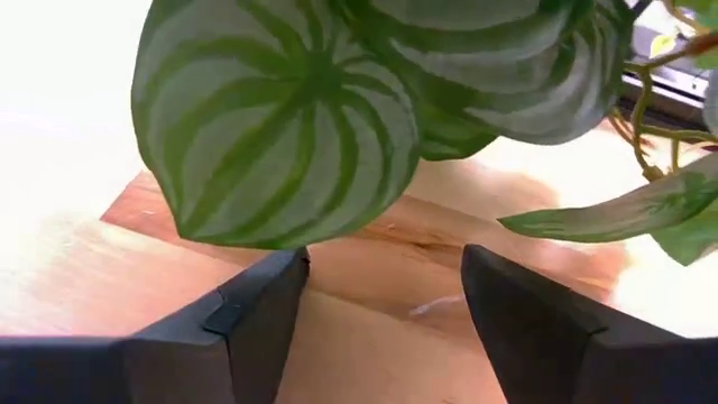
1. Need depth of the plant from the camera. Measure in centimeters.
6.6
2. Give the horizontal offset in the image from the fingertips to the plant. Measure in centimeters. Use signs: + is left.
2.1
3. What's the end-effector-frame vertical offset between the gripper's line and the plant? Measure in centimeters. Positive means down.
-5.0
